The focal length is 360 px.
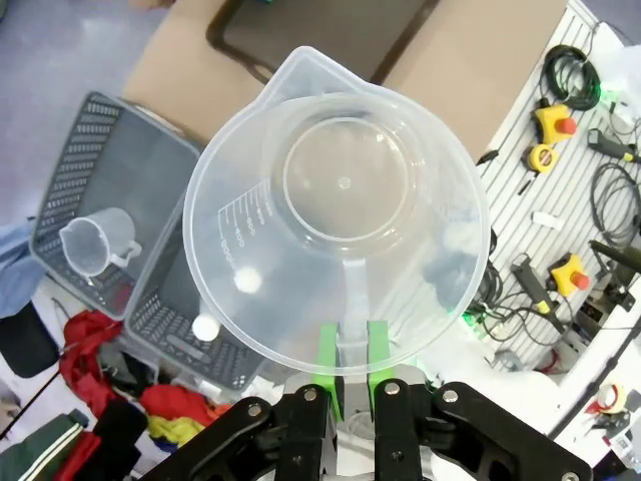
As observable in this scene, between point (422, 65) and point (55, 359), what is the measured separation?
1747 mm

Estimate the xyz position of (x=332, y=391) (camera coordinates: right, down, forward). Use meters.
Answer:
(0.003, 0.046, 0.110)

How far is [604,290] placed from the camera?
32.97 inches

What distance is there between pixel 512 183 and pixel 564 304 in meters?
0.372

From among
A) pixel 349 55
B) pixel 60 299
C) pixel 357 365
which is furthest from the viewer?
pixel 60 299

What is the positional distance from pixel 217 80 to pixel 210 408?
4.794 ft

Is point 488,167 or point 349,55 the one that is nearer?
point 349,55

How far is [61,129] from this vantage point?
4.546 feet

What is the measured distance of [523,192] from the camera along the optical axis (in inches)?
29.26

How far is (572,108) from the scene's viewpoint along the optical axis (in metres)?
0.669

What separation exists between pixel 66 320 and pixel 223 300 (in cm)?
211.6

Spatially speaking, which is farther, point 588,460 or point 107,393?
point 107,393

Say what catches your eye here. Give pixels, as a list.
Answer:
- clear beaker (337, 221)

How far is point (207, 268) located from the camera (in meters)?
0.114

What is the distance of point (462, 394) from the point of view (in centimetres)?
9.6

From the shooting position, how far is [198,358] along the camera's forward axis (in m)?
0.574

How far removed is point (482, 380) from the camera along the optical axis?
56.6 cm

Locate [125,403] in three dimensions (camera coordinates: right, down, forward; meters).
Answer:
(-0.918, 0.730, 1.408)
